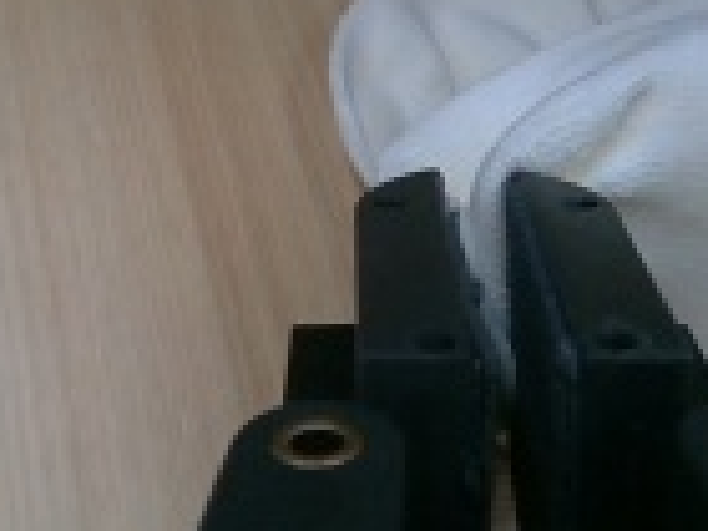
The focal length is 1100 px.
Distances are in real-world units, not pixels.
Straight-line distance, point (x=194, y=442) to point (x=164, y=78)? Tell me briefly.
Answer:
Going straight from point (x=194, y=442) to point (x=164, y=78) covers 69 millimeters.
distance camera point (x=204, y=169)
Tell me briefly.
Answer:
The range from the camera to point (x=204, y=169) is 190 millimeters.
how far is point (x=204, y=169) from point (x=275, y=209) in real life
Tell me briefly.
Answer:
Point (x=275, y=209) and point (x=204, y=169) are 15 millimeters apart.
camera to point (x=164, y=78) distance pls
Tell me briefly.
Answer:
The distance from the camera to point (x=164, y=78) is 199 millimeters.
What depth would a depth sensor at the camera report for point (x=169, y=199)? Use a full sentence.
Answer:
The distance between the camera and point (x=169, y=199) comes out to 187 millimeters.
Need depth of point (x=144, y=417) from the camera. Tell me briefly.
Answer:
Measured from the camera, point (x=144, y=417) is 168 millimeters away.
